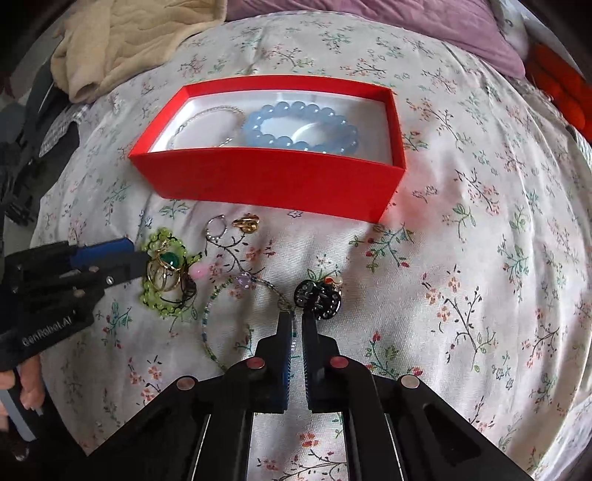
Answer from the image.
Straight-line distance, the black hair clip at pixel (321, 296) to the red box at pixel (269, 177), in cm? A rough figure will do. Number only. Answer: 7
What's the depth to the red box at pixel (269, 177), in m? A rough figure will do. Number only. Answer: 0.13
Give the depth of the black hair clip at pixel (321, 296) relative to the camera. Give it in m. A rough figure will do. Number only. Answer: 0.13
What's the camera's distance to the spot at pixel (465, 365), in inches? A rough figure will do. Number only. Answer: 4
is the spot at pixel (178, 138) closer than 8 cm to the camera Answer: no
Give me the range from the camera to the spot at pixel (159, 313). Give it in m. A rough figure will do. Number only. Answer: 0.14
